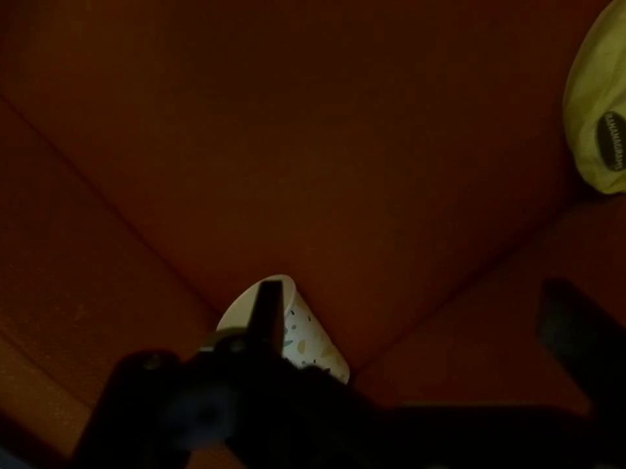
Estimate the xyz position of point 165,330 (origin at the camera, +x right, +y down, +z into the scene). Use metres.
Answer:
(-0.114, 0.075, 0.373)

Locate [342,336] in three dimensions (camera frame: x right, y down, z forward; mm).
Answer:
(30, 104, 487)

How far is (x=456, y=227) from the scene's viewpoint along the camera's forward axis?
1.519ft

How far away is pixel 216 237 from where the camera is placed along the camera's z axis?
0.443 meters

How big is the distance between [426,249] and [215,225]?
204 millimetres

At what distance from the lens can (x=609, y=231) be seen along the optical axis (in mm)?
429

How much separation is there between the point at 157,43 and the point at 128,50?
0.024 m

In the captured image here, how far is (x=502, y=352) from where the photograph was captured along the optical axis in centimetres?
41.1

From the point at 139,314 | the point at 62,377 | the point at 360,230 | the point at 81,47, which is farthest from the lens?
the point at 360,230

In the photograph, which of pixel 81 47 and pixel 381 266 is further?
pixel 381 266

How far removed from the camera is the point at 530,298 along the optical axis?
431 mm

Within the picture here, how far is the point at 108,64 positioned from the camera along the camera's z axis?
392 mm

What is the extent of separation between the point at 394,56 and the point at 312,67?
0.070m

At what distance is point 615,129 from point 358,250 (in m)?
0.245

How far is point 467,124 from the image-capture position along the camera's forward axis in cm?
43.0

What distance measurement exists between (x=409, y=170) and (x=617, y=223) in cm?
19.5

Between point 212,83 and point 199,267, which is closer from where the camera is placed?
point 212,83

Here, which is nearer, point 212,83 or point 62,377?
point 62,377

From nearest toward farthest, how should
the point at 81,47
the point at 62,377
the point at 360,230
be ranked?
the point at 62,377, the point at 81,47, the point at 360,230

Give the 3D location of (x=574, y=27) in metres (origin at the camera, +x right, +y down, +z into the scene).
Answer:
(0.232, -0.184, 0.420)

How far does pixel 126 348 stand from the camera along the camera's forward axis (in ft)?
1.046

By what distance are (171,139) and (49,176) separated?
0.098 m

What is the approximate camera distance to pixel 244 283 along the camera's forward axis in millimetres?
461
